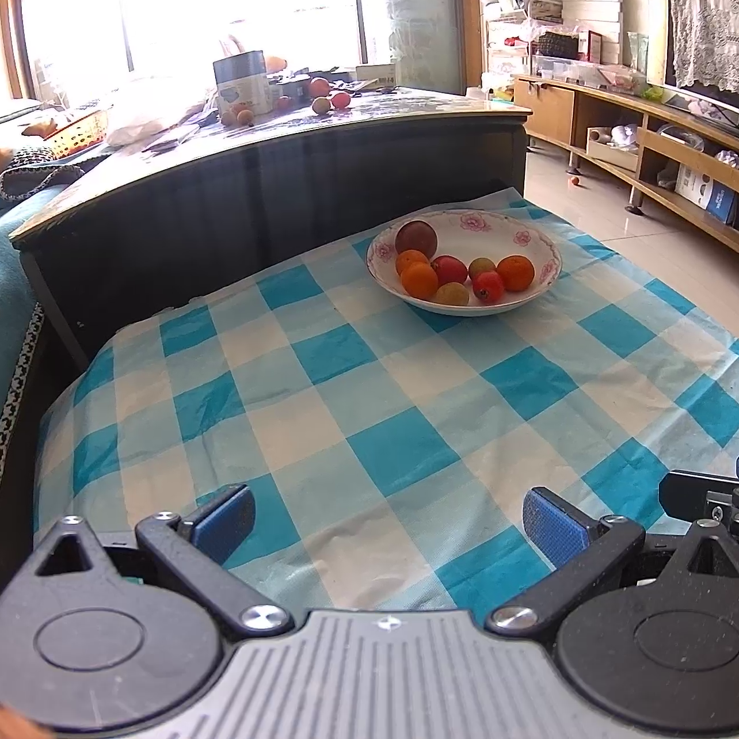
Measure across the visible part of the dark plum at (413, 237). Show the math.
True size ≈ 4.1 cm
Opposite edges: (396, 234), (437, 242)
Size in the image = √((437 - 396)² + (242 - 234)²) = 42 px
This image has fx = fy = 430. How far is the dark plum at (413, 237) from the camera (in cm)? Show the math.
Depth = focal length · true size / size in the image = 430 · 4.1 / 42 = 42.0 cm
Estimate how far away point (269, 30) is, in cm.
193.2
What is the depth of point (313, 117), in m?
0.449
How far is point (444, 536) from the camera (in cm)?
23.4
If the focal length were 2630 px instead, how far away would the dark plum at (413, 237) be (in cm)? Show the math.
Depth = focal length · true size / size in the image = 2630 · 4.1 / 42 = 256.7 cm
